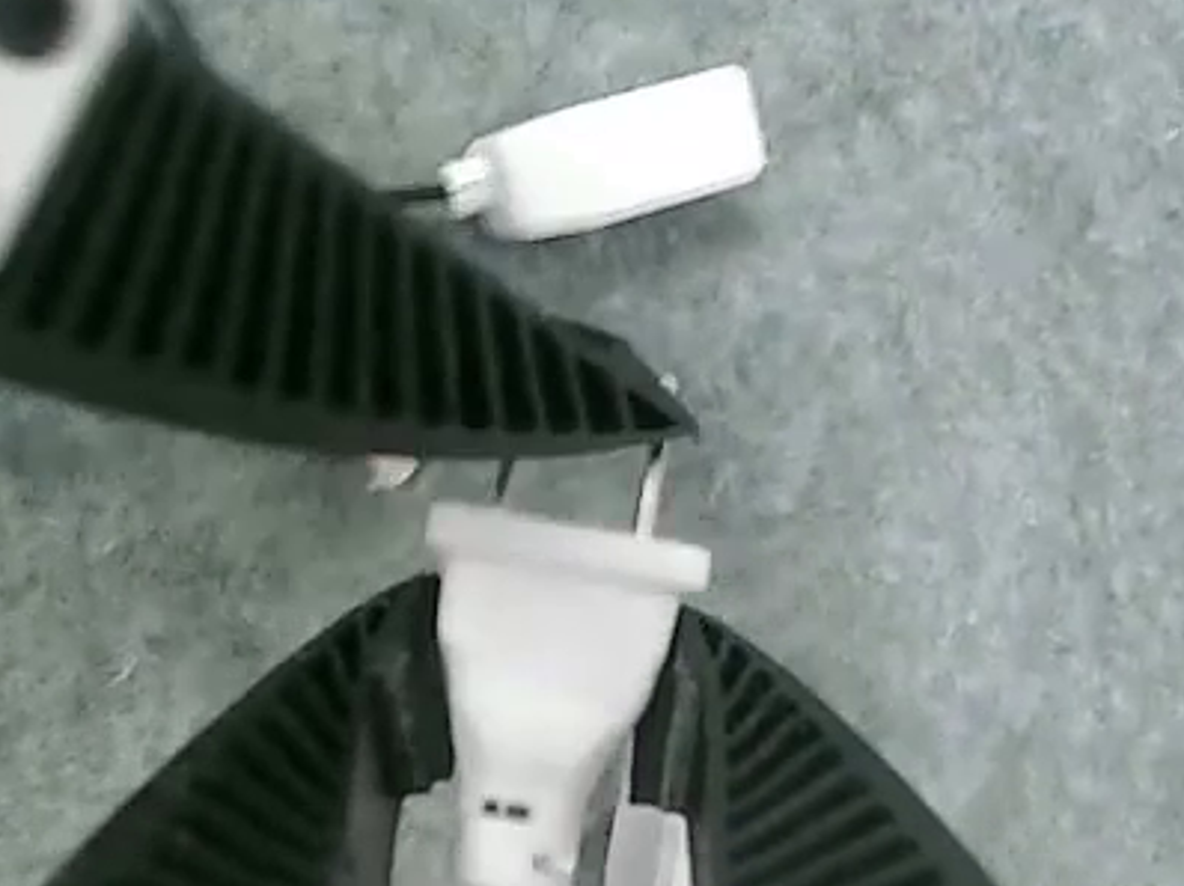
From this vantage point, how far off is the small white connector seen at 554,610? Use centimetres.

12.9 centimetres

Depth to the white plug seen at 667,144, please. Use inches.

9.5 inches

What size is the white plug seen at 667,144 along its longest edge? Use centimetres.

5.8 centimetres

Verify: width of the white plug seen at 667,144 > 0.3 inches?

Yep

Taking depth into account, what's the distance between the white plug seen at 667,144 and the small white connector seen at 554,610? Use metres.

0.132 metres

